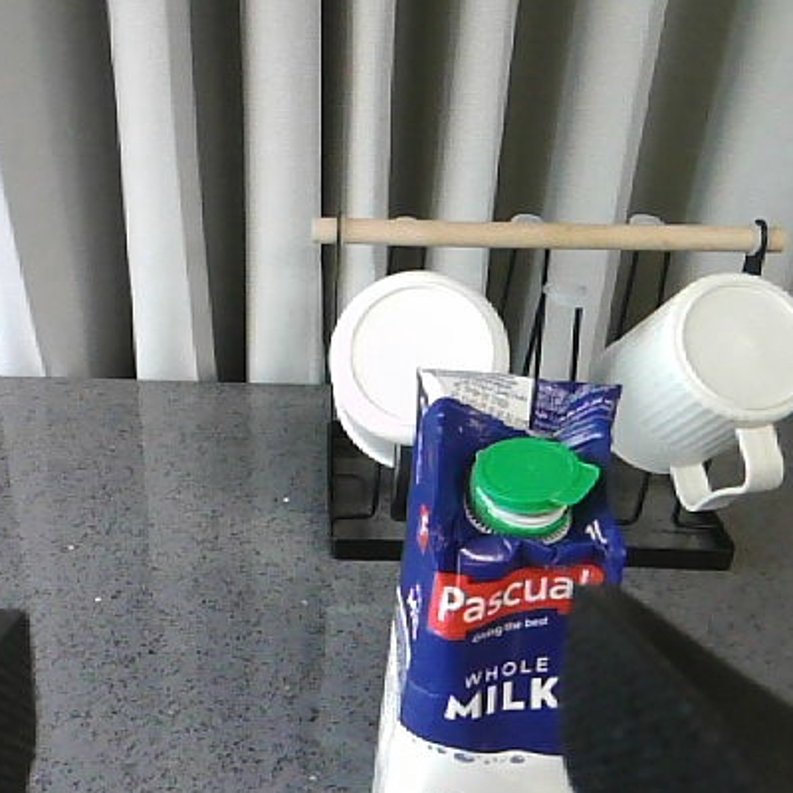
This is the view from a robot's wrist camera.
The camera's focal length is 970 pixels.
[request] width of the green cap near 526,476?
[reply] 1.2 inches.
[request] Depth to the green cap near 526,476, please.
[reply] 10.9 inches.
